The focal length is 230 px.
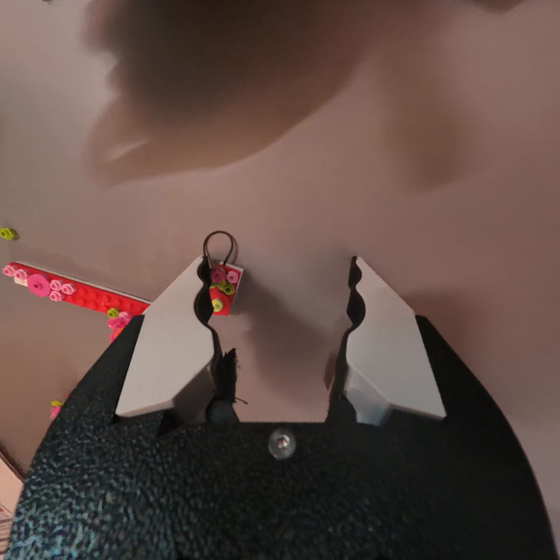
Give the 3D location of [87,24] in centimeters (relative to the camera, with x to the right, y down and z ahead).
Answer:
(-10.2, -13.6, 12.5)

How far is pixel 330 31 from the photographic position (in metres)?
0.120

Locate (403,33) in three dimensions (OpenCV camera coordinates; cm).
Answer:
(6.2, -12.4, 11.8)

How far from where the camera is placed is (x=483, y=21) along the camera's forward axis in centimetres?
11.5

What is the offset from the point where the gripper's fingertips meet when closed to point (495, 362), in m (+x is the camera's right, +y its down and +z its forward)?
(0.151, 0.073, 0.013)

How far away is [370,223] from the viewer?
0.145 metres

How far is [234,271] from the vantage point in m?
0.151

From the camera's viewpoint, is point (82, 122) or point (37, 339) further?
point (37, 339)

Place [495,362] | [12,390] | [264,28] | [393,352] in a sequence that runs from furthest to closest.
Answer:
[12,390] → [495,362] → [264,28] → [393,352]

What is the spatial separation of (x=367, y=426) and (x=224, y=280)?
0.118m

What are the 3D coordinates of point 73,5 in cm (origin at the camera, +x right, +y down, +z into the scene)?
(-10.8, -14.4, 12.3)

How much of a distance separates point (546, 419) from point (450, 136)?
0.215m

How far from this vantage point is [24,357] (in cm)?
18.8

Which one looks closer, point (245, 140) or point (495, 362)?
point (245, 140)

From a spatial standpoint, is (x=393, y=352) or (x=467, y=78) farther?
(x=467, y=78)

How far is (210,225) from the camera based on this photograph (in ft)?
0.495

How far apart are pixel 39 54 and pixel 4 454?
0.327 meters

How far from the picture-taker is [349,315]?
0.110 meters

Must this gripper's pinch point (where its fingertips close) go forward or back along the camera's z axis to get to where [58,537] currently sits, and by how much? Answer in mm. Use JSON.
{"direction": "back", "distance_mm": 112}

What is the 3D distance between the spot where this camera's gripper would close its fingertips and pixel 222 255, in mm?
38

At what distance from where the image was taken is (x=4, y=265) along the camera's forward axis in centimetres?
16.6

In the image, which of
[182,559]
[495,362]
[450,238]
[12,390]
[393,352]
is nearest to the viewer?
[182,559]

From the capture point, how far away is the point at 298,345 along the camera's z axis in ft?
0.560

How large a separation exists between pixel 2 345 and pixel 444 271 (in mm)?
330

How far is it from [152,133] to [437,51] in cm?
15.8

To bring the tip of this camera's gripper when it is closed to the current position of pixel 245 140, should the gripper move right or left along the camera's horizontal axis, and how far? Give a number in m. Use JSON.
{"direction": "left", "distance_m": 0.020}

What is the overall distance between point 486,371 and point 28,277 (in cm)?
32.2
